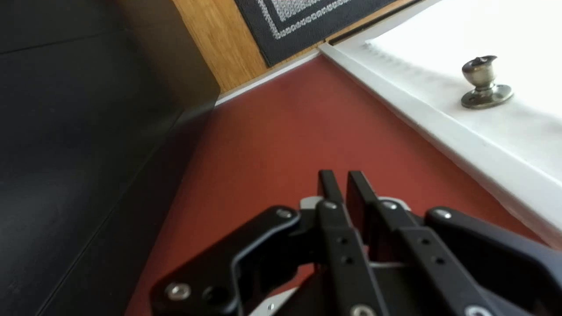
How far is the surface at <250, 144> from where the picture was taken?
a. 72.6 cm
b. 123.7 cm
a.
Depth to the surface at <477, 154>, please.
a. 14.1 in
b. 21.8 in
a.
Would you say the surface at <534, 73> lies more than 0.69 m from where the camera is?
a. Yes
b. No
b.
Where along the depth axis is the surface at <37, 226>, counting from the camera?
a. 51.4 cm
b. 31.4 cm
b.
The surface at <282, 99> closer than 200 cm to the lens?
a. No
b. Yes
b.
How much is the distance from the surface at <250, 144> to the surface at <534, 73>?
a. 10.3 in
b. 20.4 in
b.
